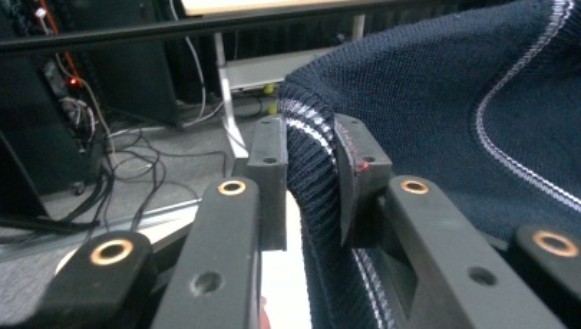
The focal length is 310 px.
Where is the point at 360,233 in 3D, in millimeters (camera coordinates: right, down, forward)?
(21, 20, 93)

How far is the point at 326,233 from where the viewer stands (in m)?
0.10

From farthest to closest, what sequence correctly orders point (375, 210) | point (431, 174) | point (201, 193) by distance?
point (201, 193), point (431, 174), point (375, 210)

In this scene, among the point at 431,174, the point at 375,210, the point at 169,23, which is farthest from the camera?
the point at 169,23

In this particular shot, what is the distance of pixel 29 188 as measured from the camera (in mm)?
1081

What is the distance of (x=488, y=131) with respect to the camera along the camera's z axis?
0.18 metres

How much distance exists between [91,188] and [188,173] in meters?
0.42

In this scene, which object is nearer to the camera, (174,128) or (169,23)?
(169,23)

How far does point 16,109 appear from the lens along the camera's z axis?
107.6 cm

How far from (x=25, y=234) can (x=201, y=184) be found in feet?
2.20

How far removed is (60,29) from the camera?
1.46m

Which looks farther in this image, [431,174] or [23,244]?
[23,244]

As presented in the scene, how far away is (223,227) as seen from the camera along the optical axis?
0.06 metres

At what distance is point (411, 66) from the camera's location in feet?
0.53

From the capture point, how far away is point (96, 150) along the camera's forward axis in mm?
1464

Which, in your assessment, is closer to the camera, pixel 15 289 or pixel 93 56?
pixel 15 289

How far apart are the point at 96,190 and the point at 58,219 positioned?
0.18m

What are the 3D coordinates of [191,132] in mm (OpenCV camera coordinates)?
(-548, -175, 1713)

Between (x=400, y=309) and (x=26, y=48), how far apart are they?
1044 millimetres

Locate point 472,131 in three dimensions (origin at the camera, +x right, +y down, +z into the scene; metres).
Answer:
(0.107, -0.019, 0.181)

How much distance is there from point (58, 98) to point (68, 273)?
1.75 m

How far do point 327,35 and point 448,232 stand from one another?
1.89m

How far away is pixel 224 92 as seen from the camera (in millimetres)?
1552
